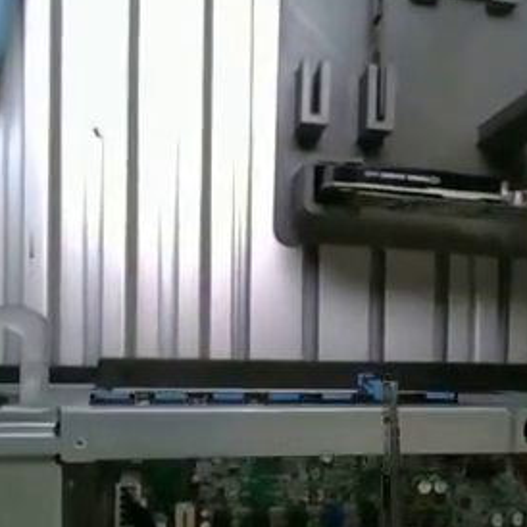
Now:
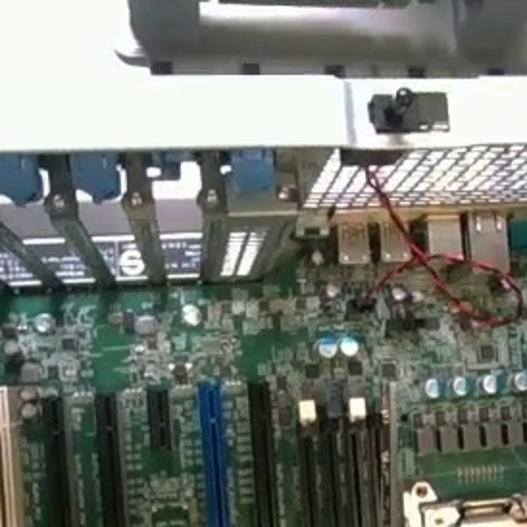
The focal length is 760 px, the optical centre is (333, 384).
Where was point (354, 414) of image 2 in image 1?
out of view
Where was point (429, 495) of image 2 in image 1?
out of view
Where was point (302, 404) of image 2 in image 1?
out of view
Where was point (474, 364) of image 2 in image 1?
out of view
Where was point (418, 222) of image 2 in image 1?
hidden
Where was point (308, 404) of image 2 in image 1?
out of view
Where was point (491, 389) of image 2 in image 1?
out of view
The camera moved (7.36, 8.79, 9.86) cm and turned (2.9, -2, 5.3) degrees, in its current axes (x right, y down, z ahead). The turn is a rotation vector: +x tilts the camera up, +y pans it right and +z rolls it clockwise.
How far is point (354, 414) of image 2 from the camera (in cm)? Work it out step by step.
Same point in image 1: out of view, so can't triangulate
Depth ≈ 30.8 cm
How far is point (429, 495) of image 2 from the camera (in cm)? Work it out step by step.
Same point in image 1: out of view, so can't triangulate
Depth ≈ 33.2 cm
